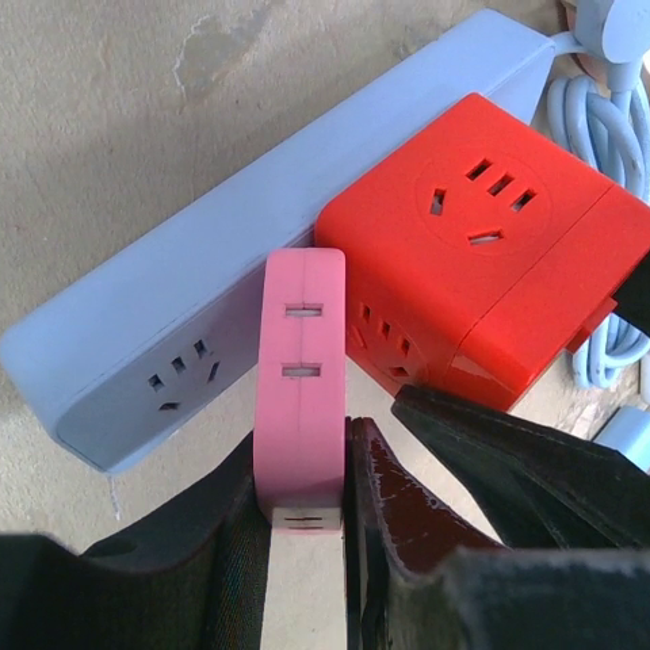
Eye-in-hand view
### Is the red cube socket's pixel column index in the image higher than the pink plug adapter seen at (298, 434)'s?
yes

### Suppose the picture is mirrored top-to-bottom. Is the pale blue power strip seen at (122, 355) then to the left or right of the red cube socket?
left

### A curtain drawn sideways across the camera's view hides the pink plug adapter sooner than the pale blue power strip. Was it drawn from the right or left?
right

